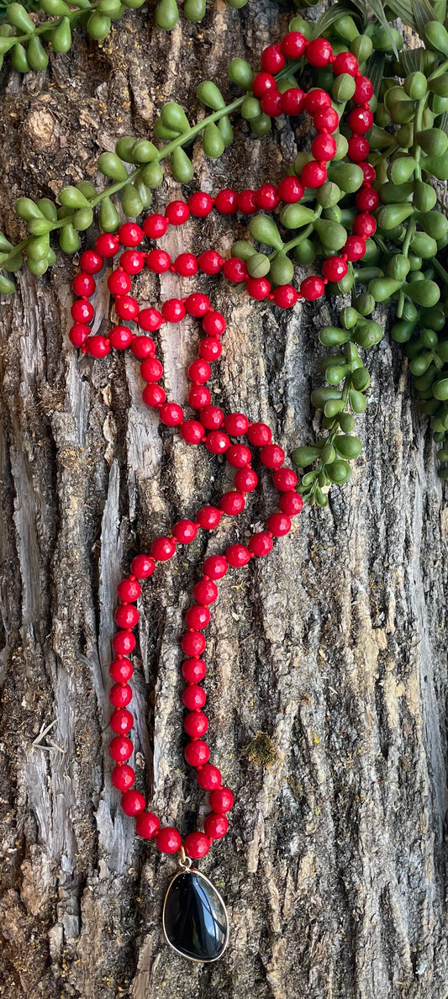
(1) Find the depth of the red beaded necklace @ (217,437). (in mm) No need to be exact. Answer in JSON.
Solution: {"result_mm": 293}
(2) Looking at this photo, what's the depth of the point at (442,605) in mm? No need to be exact. Answer in JSON.
Solution: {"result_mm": 341}
(3) Compute the depth of the point at (31,366) in camera coordinates. (in mm) No need to be exact. Answer in JSON.
Solution: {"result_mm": 304}
